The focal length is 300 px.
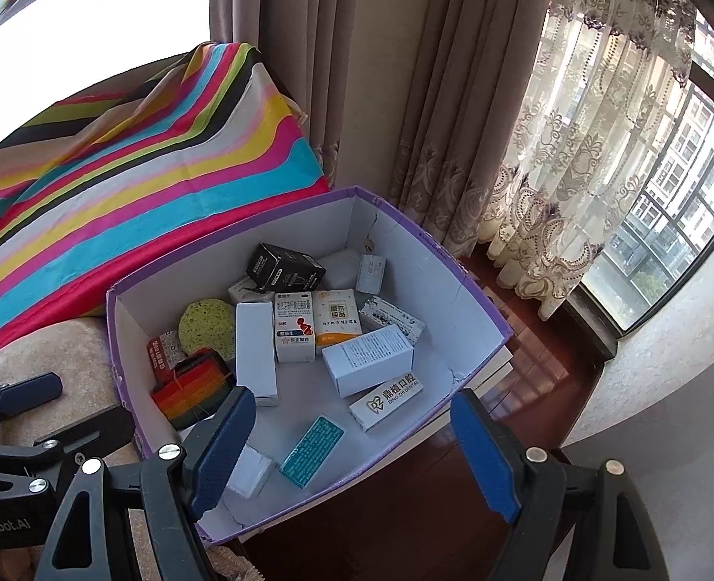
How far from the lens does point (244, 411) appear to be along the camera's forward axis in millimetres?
98

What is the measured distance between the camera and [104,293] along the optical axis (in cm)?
21.8

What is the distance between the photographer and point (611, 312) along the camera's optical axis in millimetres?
914

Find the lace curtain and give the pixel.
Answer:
[579,165]

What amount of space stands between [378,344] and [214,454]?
0.237 m

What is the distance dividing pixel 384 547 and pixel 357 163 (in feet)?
3.654

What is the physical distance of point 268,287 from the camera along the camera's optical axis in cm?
31.7

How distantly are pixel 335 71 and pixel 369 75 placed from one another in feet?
0.437

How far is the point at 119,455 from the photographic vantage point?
125 millimetres

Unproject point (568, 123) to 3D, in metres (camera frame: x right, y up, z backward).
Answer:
(0.583, 0.470, -0.596)

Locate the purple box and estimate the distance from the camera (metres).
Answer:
(461, 273), 0.282 metres

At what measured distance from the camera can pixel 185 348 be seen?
0.890ft

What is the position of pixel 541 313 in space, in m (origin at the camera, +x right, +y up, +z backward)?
(0.660, -0.075, -0.943)

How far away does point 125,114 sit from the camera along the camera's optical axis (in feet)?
1.476

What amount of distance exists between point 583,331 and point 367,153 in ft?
3.407

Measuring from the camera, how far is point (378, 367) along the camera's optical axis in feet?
0.948

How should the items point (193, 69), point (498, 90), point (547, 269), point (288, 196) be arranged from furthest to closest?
point (547, 269), point (498, 90), point (193, 69), point (288, 196)

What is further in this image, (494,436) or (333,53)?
(333,53)

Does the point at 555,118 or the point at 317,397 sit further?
the point at 555,118
